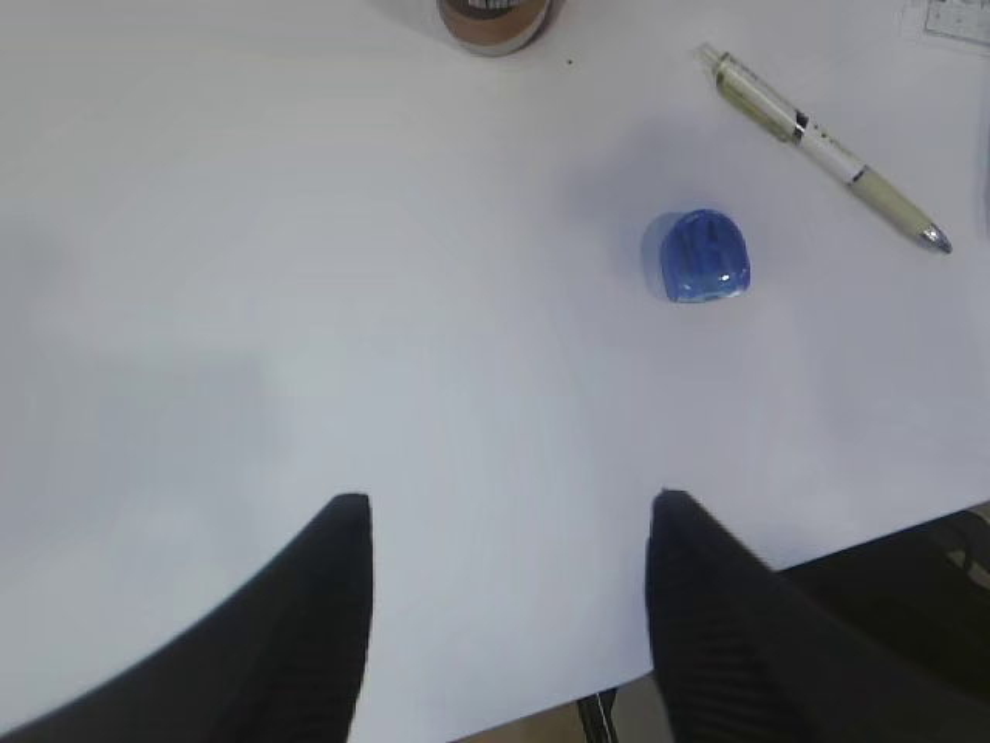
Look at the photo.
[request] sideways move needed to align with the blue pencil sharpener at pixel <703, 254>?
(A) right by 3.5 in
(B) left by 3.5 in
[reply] (A) right by 3.5 in
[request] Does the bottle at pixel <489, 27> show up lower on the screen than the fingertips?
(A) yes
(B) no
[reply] (B) no
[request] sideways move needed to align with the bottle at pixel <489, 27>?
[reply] Left by 0.3 in
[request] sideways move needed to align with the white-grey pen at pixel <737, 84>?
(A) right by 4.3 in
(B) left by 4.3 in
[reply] (A) right by 4.3 in
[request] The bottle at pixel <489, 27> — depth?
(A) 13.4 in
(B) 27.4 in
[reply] (A) 13.4 in
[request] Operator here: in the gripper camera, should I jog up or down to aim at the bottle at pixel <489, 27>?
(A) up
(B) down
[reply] (A) up
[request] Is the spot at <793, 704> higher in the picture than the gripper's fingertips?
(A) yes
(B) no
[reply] (B) no
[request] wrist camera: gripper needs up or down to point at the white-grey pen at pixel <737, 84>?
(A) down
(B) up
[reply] (B) up
